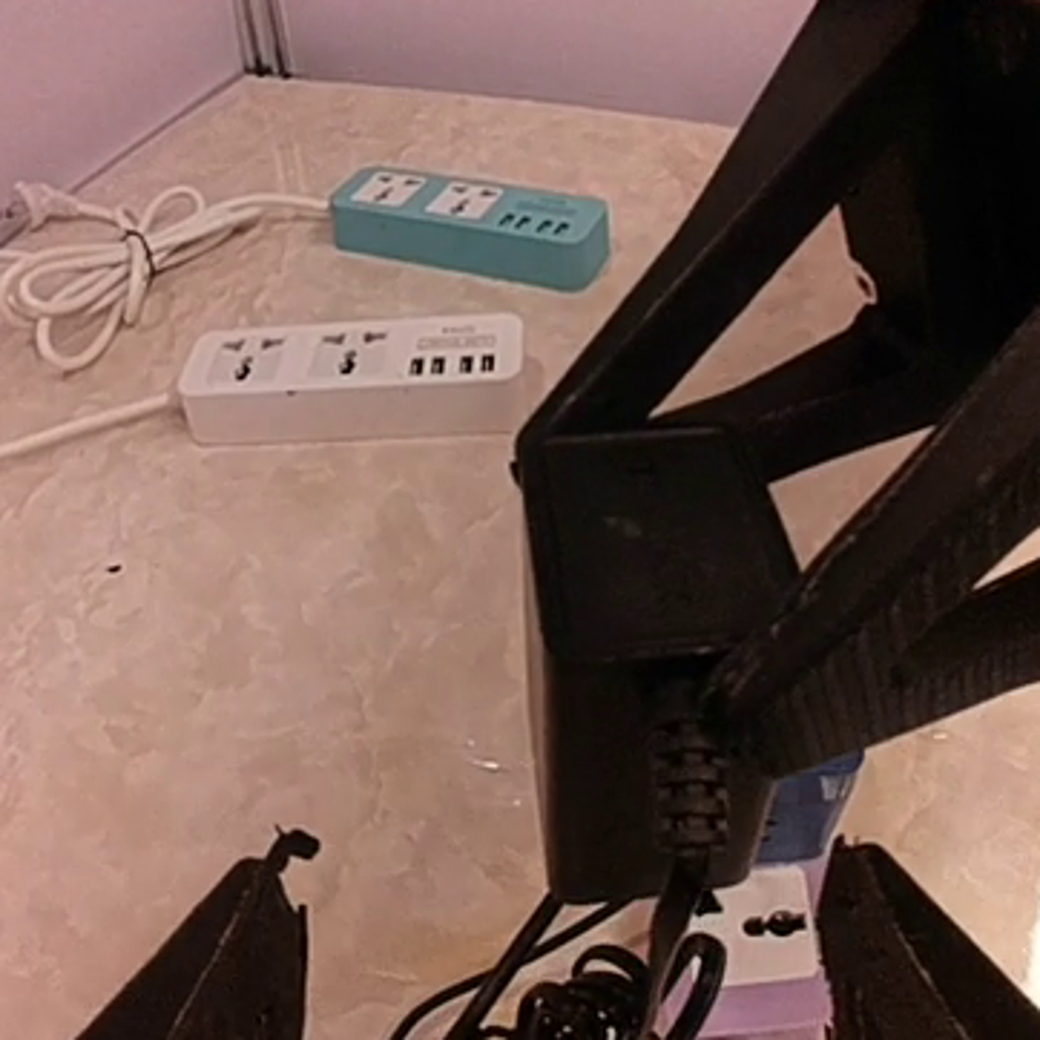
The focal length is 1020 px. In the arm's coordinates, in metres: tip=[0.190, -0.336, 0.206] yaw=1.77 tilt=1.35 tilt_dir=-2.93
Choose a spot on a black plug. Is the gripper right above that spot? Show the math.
Black plug: pixel (616, 713)
Going straight down, the gripper lands: below the picture
Offset right in the picture ≈ 0.006 m
Offset up in the picture ≈ 0.012 m
Picture right, in the arm's axes = (cos(yaw), sin(yaw)) = (cos(1.77), sin(1.77)) = (-0.198, 0.980)
Picture up, in the arm's axes = (-sin(yaw), cos(yaw)) = (-0.980, -0.198)
Move = offset right × picture right + offset up × picture up = 0.006 × (-0.198, 0.980) + 0.012 × (-0.980, -0.198) = (-0.013, 0.004) m
Goal = tip + move = (0.190, -0.336) + (-0.013, 0.004) = (0.177, -0.332) m
Distance to move = √((-0.013)² + 0.004²) = 0.014 m
Lined up (within 0.02 m)? 0.014 < 0.02, so yes
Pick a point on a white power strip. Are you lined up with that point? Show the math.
White power strip: pixel (357, 377)
Going straight down, the gripper lands: below the picture
Offset right in the picture ≈ -0.091 m
Offset up in the picture ≈ 0.308 m
Picture right, in the arm's axes = (cos(yaw), sin(yaw)) = (cos(1.77), sin(1.77)) = (-0.198, 0.980)
Picture up, in the arm's axes = (-sin(yaw), cos(yaw)) = (-0.980, -0.198)
Move = offset right × picture right + offset up × picture up = -0.091 × (-0.198, 0.980) + 0.308 × (-0.980, -0.198) = (-0.284, -0.150) m
Goal = tip + move = (0.190, -0.336) + (-0.284, -0.150) = (-0.094, -0.486) m
Distance to move = √((-0.284)² + (-0.150)²) = 0.321 m
Lined up (within 0.02 m)? 0.321 ≥ 0.02, so no
